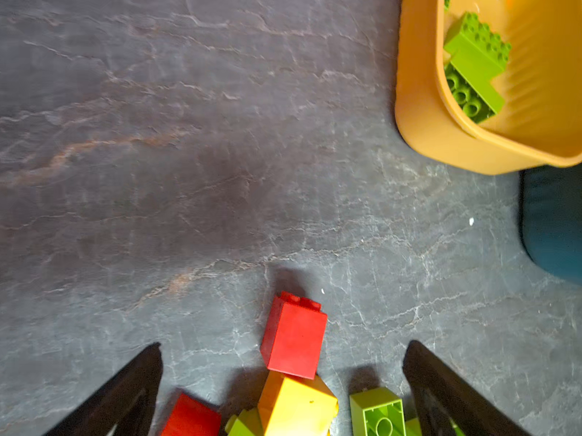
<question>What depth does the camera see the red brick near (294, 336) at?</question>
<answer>15.8cm.</answer>
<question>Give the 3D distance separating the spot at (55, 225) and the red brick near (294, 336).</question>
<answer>17.1cm.</answer>
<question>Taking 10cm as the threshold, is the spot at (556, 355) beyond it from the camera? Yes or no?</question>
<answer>Yes.</answer>
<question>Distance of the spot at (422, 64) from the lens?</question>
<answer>20.4cm.</answer>
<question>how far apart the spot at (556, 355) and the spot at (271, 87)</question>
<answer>37.1cm.</answer>
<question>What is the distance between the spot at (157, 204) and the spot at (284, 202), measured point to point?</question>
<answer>9.5cm.</answer>
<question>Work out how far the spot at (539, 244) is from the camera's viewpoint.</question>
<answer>24.6cm.</answer>
